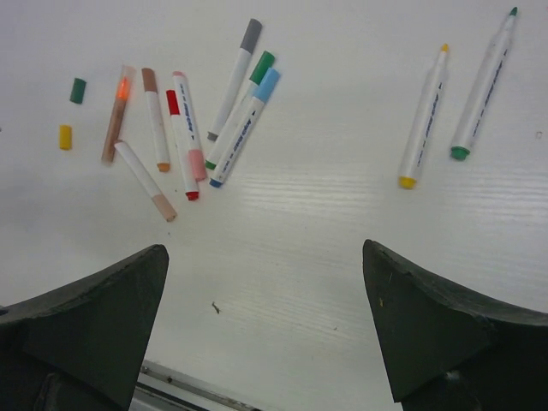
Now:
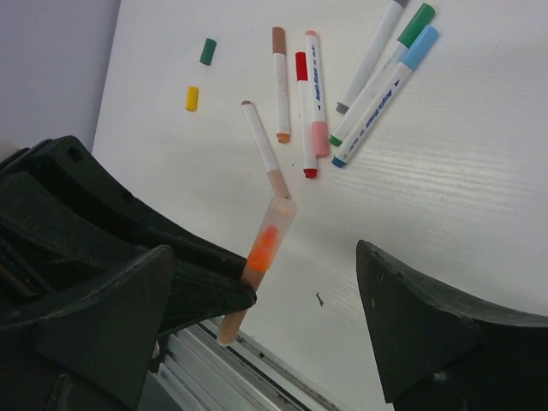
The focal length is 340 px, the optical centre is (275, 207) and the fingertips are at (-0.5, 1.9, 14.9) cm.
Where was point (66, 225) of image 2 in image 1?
out of view
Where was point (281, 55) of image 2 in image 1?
[153, 93]
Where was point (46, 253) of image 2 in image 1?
out of view
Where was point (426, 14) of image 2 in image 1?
[268, 59]
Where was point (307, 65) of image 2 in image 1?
[178, 101]
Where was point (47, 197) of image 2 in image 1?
out of view
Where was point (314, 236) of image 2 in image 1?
[203, 250]
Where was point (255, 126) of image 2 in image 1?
[132, 160]
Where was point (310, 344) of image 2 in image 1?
[213, 352]
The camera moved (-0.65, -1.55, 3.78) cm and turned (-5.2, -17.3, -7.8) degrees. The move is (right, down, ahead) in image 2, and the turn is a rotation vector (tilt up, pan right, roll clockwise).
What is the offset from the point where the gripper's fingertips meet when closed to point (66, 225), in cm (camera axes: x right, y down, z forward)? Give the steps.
Same point in image 1: out of view, so can't triangulate
Estimated depth ≈ 14.0 cm
Right of the camera = (x - centre x) * depth / focal length = (66 - 275) * 14.0 / 340 = -8.6 cm
Down from the camera = (y - centre y) * depth / focal length = (225 - 207) * 14.0 / 340 = 0.7 cm
From the fingertips = (right, down, depth) - fingertips = (-8.6, 0.7, 14.0) - (-0.5, 1.9, 14.9) = (-8.1, -1.2, -0.9) cm
Would the fingertips close on that exact spot? no
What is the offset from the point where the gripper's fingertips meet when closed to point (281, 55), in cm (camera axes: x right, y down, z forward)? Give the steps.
Same point in image 1: (153, 93)
Lens distortion: small
Without the rotation = (153, 93) rotated by (5.2, 17.3, 7.8) degrees = (276, 56)
Disparity in x = 276 - 281 = -5 px, too small to triangulate
Estimated depth ≈ 34.0 cm
Right of the camera ≈ 0.6 cm
Down from the camera ≈ -15.4 cm
From the fingertips = (right, down, depth) - fingertips = (0.6, -15.4, 34.0) - (-0.5, 1.9, 14.9) = (1.1, -17.3, 19.1) cm
Would the fingertips close on that exact spot? no
